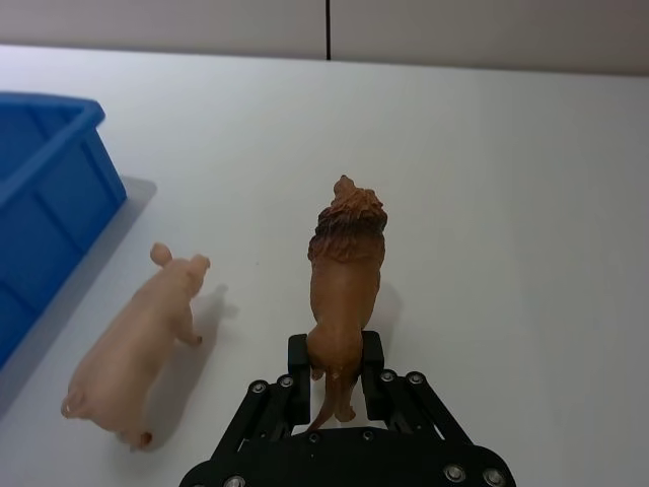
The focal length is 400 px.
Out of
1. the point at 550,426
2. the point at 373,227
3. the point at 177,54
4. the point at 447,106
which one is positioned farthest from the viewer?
the point at 177,54

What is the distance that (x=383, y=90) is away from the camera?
0.39 meters

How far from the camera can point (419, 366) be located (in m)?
0.21

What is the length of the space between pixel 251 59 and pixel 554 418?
16.54 inches

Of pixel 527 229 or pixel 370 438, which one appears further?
pixel 527 229

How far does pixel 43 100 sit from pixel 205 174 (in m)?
0.11

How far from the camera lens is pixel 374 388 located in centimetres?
14.9

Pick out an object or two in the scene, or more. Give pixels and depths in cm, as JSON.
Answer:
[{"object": "pig", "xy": [138, 341], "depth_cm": 16.3}, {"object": "lion", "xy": [345, 275], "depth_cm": 16.2}, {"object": "tabletop", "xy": [507, 203], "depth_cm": 29.2}]

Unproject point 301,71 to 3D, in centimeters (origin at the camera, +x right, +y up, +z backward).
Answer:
(-2.2, 18.1, -41.7)

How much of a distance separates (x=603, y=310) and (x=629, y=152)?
17.7 centimetres

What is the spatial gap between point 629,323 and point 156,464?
0.26m

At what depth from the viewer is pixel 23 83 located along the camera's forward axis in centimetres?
41.2

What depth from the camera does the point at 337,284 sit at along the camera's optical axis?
0.530 feet

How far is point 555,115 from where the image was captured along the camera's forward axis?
362mm

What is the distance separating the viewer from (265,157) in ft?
1.07

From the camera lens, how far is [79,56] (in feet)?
1.47

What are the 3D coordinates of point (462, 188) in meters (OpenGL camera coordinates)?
(0.107, 0.043, -0.304)

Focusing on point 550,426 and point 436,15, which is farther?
point 436,15
